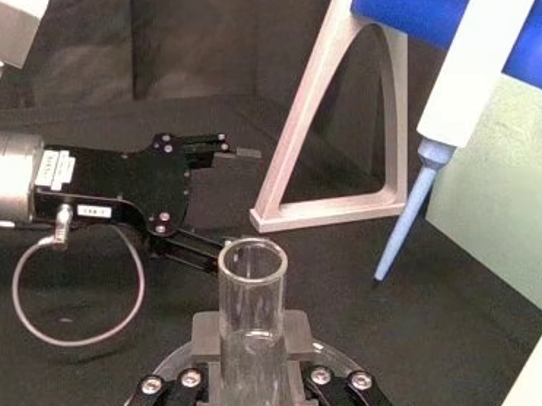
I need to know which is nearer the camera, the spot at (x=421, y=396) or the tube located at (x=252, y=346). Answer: The tube located at (x=252, y=346) is in front.
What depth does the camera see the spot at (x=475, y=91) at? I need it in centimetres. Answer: It's 32.3 centimetres away.
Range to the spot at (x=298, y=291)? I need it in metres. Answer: Depth: 0.483 metres.
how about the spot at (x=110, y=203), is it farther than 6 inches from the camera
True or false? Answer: true
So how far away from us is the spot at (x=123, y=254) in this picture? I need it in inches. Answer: Somewhere near 18.8 inches.
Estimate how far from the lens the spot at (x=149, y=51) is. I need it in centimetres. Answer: Close to 77.6 centimetres.
